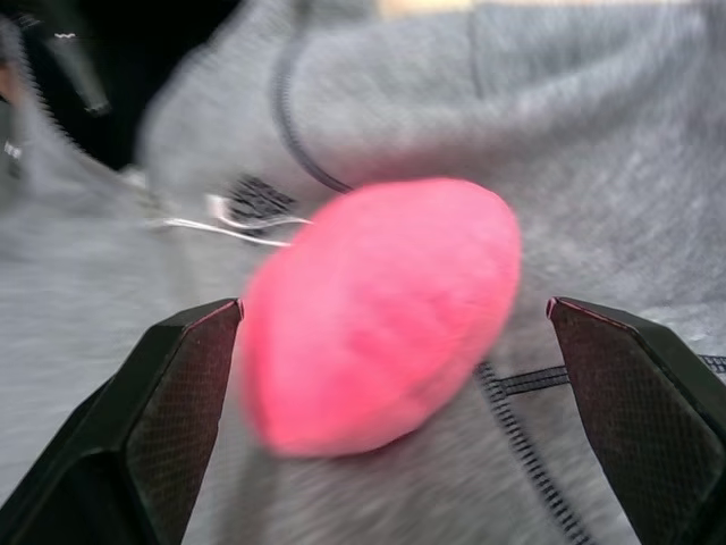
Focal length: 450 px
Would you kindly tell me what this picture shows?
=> It shows a gripper's two dark fingers on either side of a soft pink object lying on grey, stitched fabric.
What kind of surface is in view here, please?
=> Grey fabric with dark seams.
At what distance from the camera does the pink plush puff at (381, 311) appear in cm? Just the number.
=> 10
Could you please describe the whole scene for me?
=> A soft, rounded bright pink object, which looks like a plush item, rests on grey fabric with dark stitched seams, with a thin white string beside it. Two dark gripper fingers reach in from the lower left and lower right. The upper left corner is dark, with some small blurry details.
